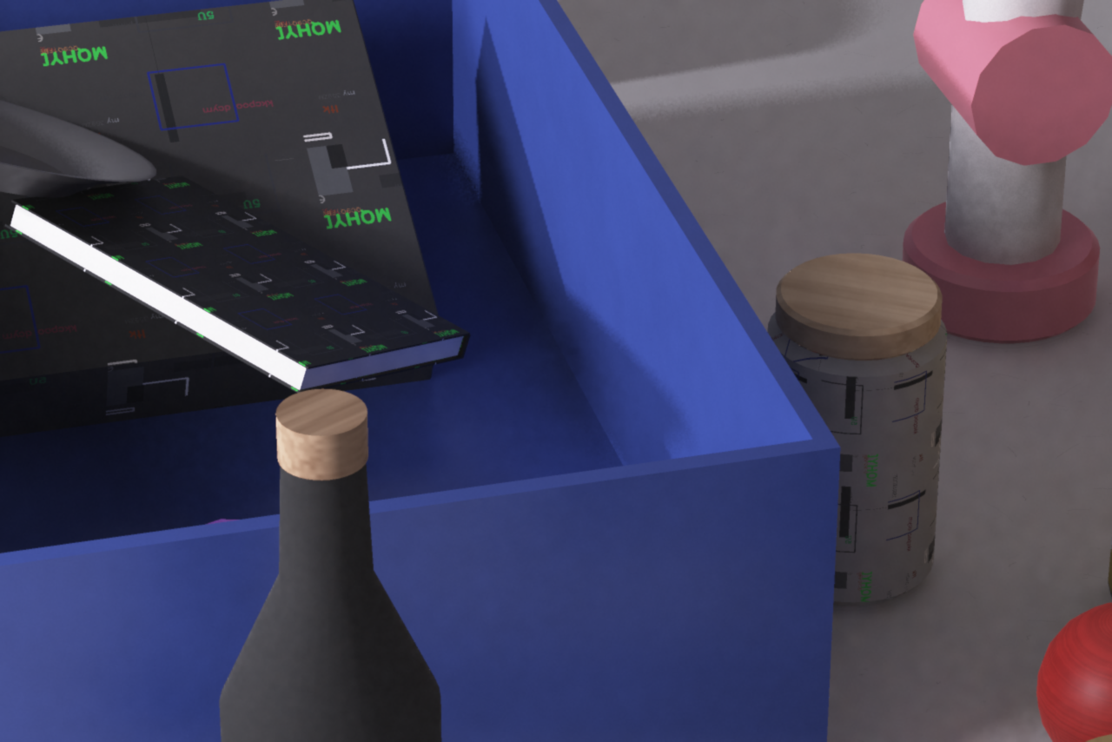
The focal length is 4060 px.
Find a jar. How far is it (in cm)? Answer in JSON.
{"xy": [872, 407], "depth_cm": 172.1}
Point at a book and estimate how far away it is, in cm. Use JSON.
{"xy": [240, 282], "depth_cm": 180.8}
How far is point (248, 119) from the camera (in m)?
1.96
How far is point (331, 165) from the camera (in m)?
1.95
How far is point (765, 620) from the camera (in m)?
1.60
